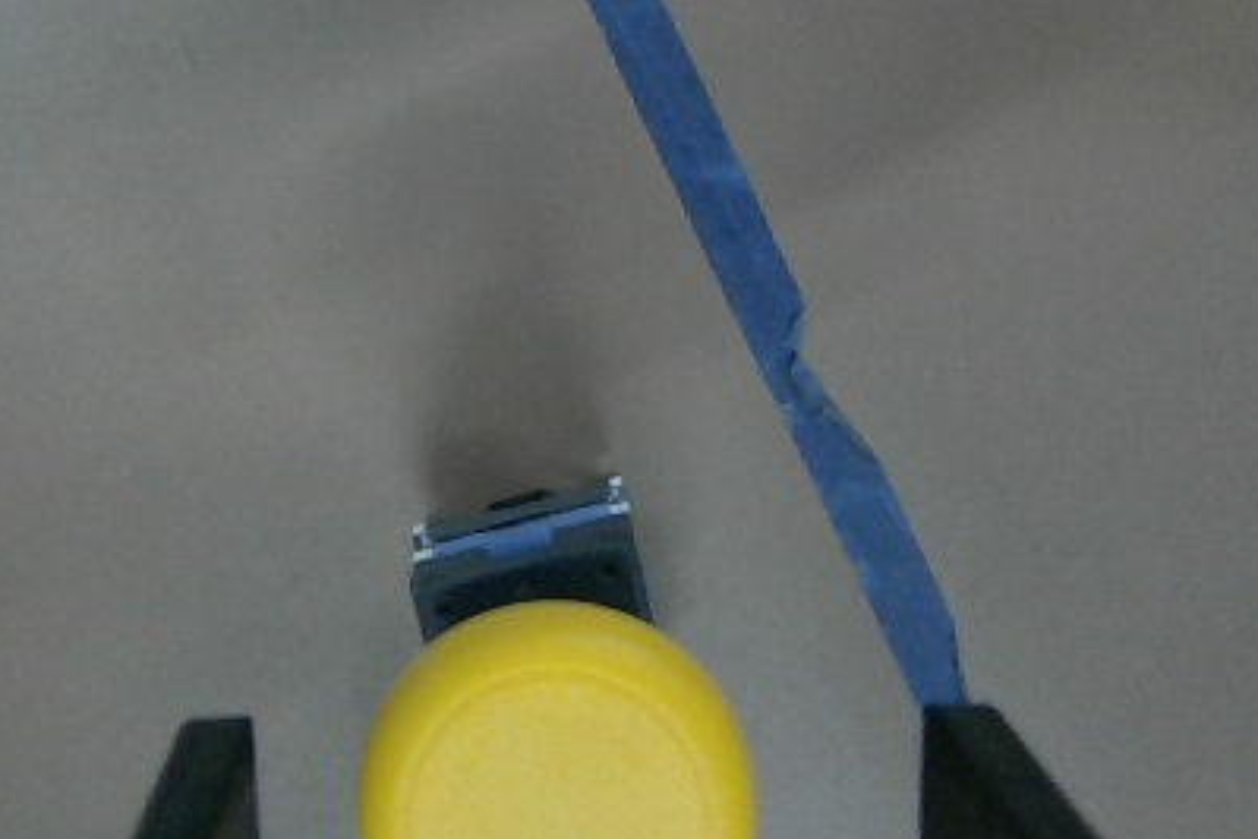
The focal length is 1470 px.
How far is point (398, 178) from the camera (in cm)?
21.5
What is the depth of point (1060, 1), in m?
0.211
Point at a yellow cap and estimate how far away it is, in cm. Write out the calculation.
Position in the image: (556, 799)
Edges: (361, 802), (751, 802)
Size in the image = 751 - 361 = 390 px
Real size ≈ 4.3 cm
Depth = focal length × real size / size in the image = 1470 × 4.3 / 390 = 16.2 cm
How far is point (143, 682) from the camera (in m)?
0.218
